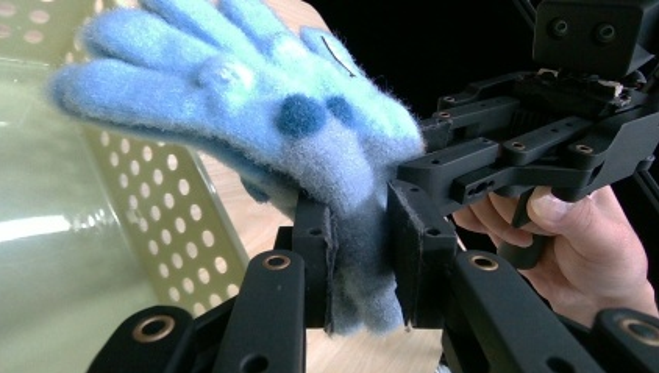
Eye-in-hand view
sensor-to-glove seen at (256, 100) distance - 82 mm
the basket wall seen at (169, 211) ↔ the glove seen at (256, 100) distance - 131 mm
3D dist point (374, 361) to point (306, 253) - 294 mm
